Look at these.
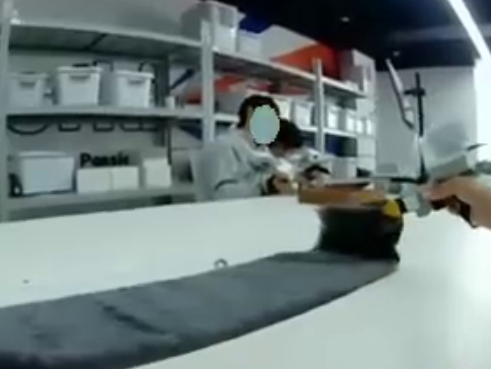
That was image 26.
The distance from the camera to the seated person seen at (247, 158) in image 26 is six feet.
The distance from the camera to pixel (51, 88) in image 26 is seven feet.
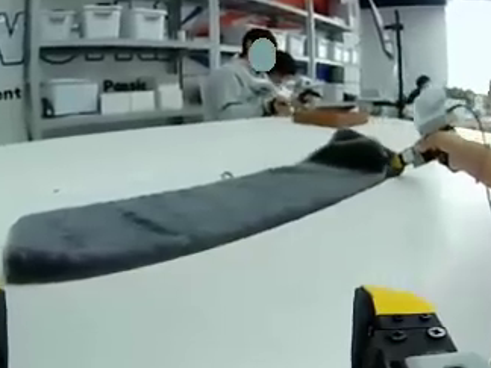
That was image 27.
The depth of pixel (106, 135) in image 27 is three feet.
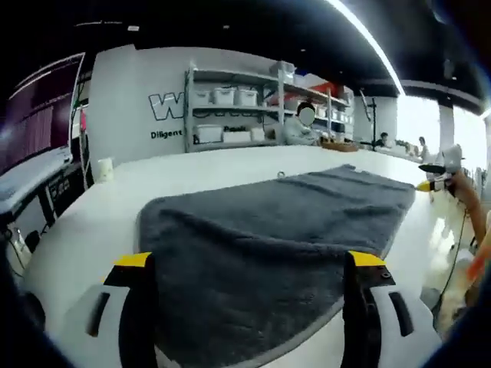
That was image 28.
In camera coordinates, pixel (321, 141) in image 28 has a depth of five feet.
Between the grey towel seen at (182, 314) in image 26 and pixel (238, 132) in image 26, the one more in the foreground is the grey towel seen at (182, 314) in image 26.
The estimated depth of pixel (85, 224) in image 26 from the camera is three feet.
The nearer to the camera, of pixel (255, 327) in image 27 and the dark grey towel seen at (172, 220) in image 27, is pixel (255, 327) in image 27.
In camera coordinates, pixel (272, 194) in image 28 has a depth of one foot.
